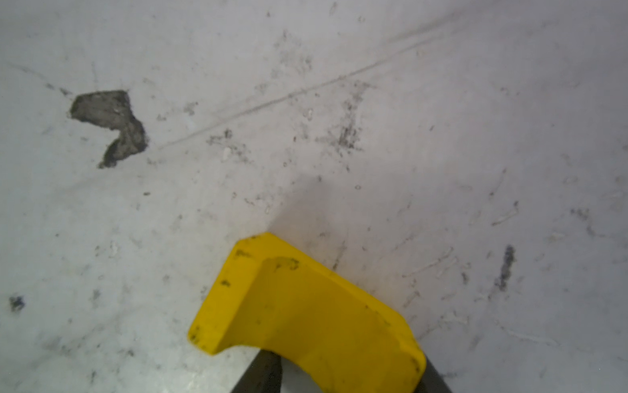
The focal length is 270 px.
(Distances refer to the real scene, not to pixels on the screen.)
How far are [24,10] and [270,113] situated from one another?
4.05 inches

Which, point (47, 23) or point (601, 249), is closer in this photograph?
point (601, 249)

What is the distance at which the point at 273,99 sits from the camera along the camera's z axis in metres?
0.10

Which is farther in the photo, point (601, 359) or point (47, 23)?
point (47, 23)

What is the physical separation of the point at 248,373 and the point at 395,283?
2.12 inches

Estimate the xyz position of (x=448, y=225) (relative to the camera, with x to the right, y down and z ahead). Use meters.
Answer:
(0.049, 0.010, 0.093)

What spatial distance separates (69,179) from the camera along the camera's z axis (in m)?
0.11

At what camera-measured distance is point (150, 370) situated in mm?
105

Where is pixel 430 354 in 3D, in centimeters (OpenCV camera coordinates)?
(4.2, 5.3, 9.3)

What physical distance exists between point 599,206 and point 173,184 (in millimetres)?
155

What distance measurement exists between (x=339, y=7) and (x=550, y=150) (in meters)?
0.09

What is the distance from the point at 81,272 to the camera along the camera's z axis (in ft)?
0.36

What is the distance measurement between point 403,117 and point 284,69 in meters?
0.05

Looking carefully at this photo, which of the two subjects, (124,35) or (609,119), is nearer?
(609,119)

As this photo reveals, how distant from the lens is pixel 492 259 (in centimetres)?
9.1

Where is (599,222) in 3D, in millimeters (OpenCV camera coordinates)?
(102, 9, 88)

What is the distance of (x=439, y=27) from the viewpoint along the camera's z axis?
0.10 m

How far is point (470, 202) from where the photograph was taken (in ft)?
0.30

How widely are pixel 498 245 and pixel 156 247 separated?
4.94 inches

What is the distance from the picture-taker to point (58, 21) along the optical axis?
11.3 centimetres

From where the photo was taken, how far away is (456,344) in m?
0.09
